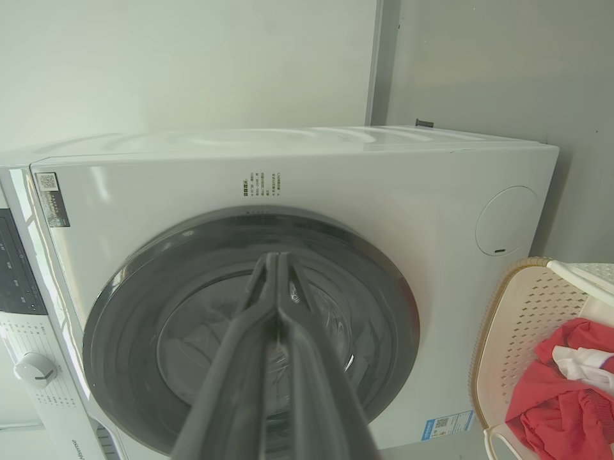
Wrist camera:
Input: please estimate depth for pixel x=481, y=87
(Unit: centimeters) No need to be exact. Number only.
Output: 65
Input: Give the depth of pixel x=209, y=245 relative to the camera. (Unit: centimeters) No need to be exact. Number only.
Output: 39
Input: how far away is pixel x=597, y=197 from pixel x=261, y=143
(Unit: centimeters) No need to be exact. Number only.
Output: 47
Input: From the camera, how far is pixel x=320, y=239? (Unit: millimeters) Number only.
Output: 409
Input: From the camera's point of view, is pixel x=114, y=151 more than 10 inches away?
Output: Yes.
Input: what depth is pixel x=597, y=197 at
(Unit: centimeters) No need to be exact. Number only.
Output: 44
